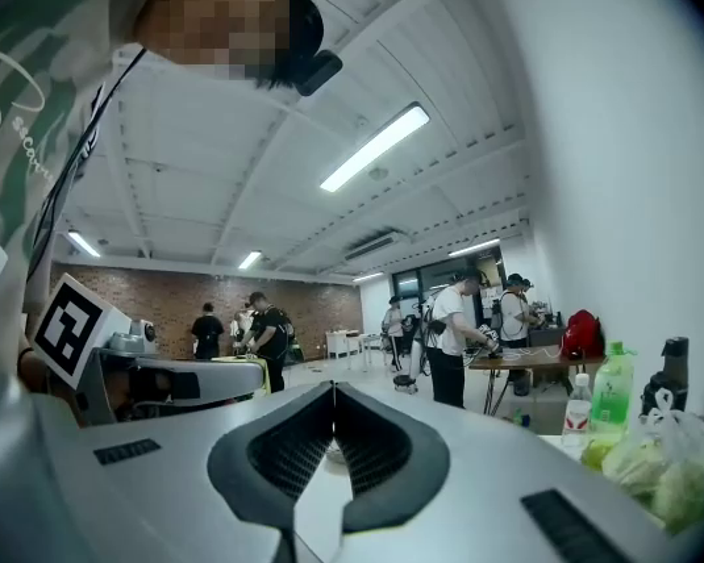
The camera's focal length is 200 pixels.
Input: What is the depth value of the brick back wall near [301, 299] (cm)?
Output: 549.6cm.
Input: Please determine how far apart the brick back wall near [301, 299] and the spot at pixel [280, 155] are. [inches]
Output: 162.4in.
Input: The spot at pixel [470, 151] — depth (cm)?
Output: 189.9cm.
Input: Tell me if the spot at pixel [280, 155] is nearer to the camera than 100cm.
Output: No.
